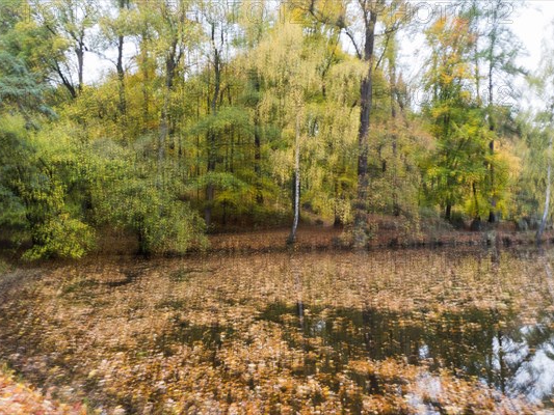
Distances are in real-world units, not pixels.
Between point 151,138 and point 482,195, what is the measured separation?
19.3m

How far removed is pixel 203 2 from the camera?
20.9m

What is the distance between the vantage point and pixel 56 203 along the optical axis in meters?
16.1

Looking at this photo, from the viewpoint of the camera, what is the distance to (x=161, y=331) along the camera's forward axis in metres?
8.90

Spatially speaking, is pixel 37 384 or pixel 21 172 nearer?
pixel 37 384

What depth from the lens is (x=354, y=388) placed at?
6.34 metres

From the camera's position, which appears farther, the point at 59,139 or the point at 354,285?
the point at 59,139

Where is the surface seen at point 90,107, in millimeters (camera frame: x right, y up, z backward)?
(-9632, 5192, -20832)

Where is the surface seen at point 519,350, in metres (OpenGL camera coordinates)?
(4.73, -2.80, -8.13)

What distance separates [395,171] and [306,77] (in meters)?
6.48

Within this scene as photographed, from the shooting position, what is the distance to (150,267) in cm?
1654

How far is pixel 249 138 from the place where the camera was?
24.0 meters

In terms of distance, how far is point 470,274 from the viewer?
15.3 m

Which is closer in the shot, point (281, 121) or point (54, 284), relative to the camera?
point (54, 284)

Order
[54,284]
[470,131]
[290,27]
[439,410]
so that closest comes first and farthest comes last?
[439,410], [54,284], [290,27], [470,131]

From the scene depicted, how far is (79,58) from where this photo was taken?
77.2 ft

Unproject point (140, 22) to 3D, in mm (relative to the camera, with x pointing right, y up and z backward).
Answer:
(-6738, 9175, -19980)

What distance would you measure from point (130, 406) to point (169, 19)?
18195mm

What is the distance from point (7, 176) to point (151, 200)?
18.3ft

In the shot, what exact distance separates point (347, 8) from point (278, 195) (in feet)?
34.5

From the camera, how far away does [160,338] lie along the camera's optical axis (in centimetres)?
846

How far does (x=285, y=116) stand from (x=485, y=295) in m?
11.7

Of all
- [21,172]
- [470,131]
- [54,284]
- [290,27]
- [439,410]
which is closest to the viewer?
[439,410]
